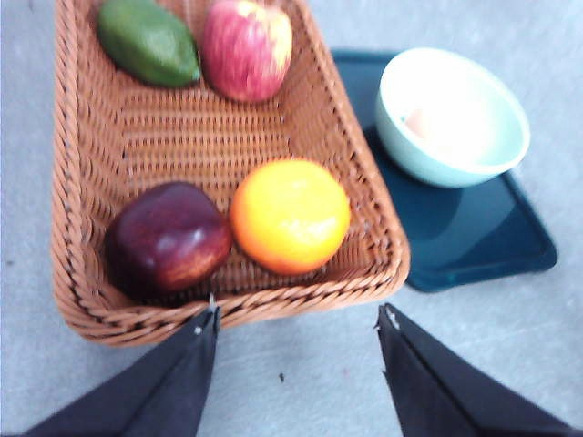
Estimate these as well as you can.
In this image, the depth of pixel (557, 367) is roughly 12.8 inches.
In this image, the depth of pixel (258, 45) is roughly 12.1 inches.
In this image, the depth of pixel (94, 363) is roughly 9.5 inches.
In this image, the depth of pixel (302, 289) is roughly 9.0 inches.
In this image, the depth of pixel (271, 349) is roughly 10.7 inches.
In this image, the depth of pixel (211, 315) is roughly 4.6 inches.
